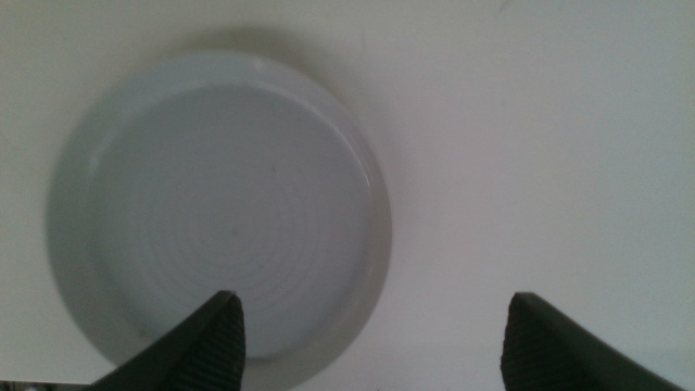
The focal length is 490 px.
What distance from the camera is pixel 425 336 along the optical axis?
0.272 m

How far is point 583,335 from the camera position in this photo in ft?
0.305

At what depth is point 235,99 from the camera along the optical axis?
0.265 m

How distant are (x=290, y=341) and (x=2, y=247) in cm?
17.1

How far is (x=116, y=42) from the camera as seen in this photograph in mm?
271

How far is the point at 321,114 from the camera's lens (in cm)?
26.1

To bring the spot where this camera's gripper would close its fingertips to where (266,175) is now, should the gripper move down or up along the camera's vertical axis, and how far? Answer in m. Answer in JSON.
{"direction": "up", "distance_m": 0.042}

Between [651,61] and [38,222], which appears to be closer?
[651,61]

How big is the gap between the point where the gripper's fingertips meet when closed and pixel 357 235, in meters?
0.147

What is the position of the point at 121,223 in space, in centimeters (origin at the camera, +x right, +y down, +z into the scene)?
(-12.4, 1.6, 27.0)

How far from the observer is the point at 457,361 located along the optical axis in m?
0.273

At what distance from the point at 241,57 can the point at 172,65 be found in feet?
0.126

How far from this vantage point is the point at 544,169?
0.263m

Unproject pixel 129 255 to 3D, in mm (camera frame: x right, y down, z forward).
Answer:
(-119, 34, 270)

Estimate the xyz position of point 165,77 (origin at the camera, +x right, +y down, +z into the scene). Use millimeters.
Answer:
(-99, -64, 269)

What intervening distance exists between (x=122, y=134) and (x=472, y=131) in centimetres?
19.1

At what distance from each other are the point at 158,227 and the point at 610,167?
0.245m

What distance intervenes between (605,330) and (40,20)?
35.4cm

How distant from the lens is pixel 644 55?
0.841 ft

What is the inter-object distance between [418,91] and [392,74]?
17 mm

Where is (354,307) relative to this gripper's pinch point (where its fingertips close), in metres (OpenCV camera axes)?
(-0.003, 0.030, 0.148)

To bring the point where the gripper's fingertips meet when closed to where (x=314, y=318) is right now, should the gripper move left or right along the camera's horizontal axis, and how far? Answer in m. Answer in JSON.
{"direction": "left", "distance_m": 0.025}

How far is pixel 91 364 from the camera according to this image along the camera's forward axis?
0.921 feet
